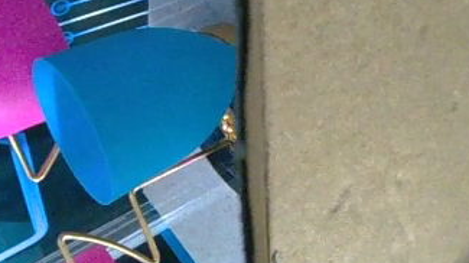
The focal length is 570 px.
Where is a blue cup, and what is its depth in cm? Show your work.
Location: (132, 100)
Edges: (122, 34), (168, 168)
Span in the image = sqrt((168 - 122)^2 + (168 - 34)^2) = 142 px
Physical span ≈ 7.4 cm
Depth = focal length * physical span / span in the image = 570 * 7.4 / 142 = 29.7 cm
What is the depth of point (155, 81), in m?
0.283
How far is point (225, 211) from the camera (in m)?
0.605
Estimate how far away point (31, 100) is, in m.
0.321
